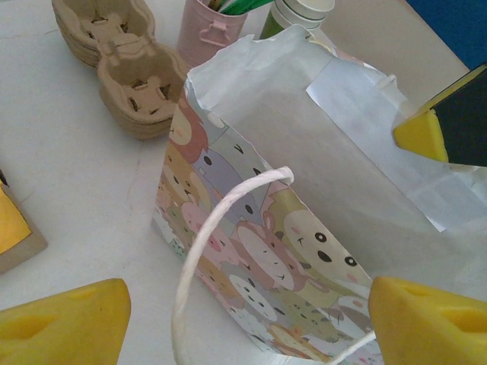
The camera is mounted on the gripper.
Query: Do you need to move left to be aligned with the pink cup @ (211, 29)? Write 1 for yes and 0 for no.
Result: 1
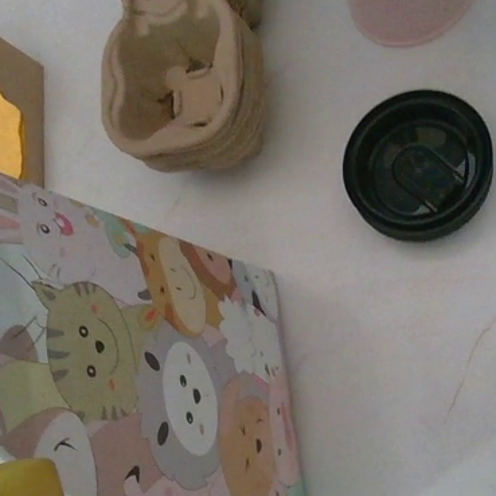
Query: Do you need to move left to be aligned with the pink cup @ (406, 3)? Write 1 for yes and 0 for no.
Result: 0
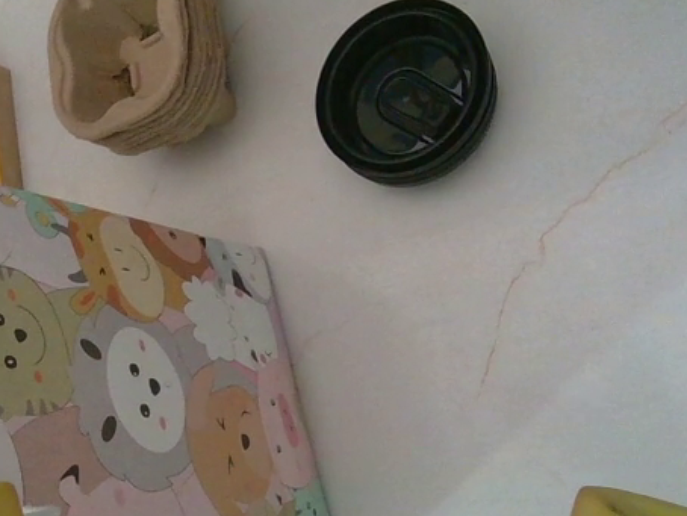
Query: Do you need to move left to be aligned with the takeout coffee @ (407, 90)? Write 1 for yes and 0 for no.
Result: 0
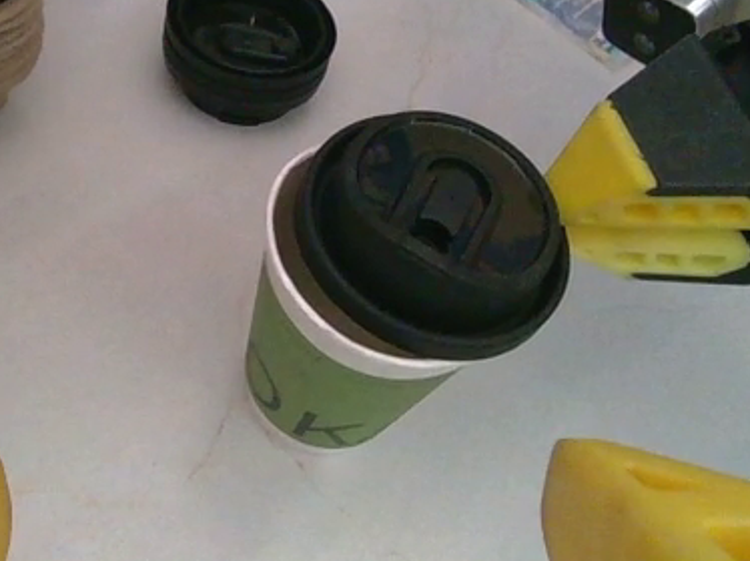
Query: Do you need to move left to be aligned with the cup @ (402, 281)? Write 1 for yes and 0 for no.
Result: 0
